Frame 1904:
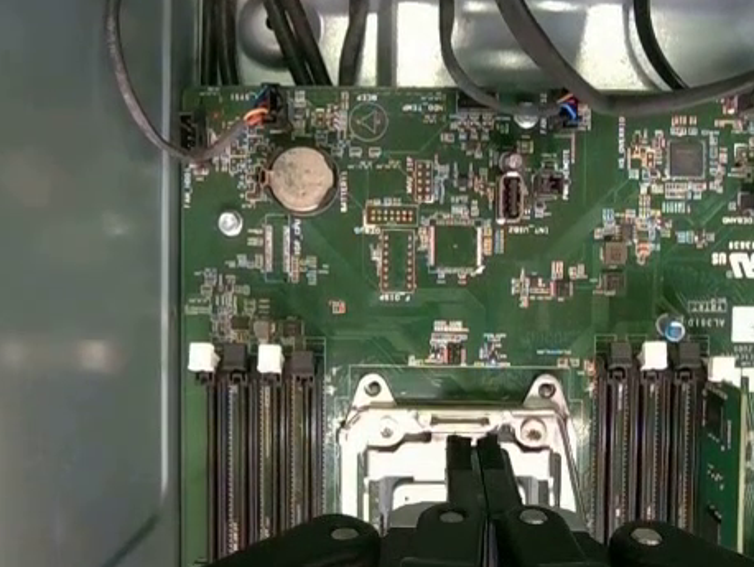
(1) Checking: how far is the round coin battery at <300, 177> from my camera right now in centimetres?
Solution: about 20.7 centimetres
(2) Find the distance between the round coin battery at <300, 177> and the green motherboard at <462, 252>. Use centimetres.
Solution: about 5.7 centimetres
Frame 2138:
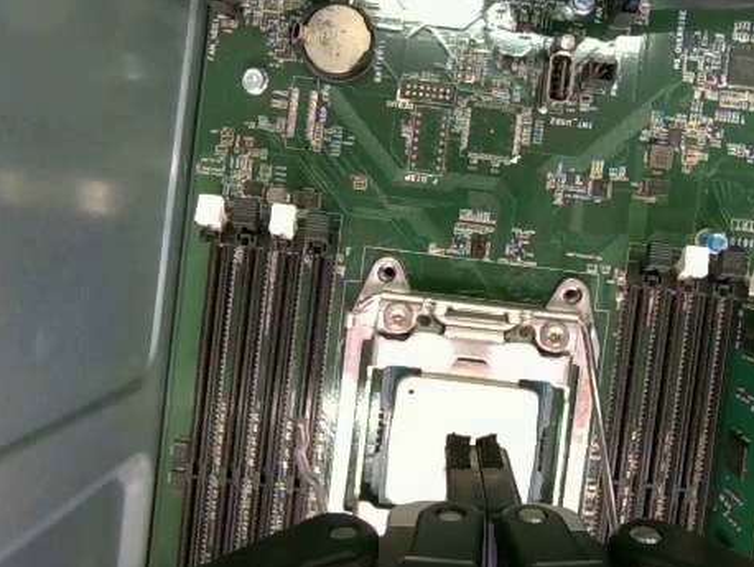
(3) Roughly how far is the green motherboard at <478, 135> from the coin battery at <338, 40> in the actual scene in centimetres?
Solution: about 5.0 centimetres
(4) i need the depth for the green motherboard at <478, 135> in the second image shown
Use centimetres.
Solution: about 20.0 centimetres
